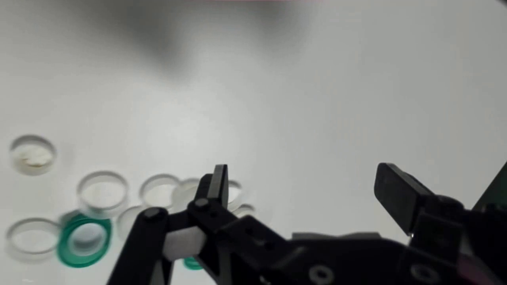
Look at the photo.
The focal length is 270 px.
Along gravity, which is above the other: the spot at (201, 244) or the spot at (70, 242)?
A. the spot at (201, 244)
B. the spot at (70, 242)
A
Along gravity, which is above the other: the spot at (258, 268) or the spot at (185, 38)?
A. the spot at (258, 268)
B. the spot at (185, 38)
A
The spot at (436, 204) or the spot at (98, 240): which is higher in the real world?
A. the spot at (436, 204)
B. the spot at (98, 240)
A
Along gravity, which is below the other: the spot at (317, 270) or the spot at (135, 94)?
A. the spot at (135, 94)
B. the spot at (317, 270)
A
